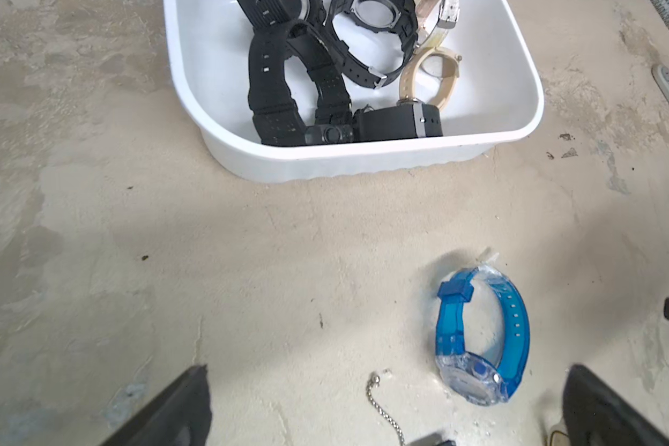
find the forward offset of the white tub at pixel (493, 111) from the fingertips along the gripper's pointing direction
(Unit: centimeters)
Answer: 23.5 cm
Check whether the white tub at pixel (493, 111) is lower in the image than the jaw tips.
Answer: no
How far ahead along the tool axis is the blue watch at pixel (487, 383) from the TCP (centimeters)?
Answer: 6.8 cm
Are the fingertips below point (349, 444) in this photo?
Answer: no
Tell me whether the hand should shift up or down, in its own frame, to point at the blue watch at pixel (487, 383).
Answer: down
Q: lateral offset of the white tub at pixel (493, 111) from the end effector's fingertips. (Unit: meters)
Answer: right by 0.090 m
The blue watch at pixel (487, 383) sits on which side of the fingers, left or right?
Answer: right
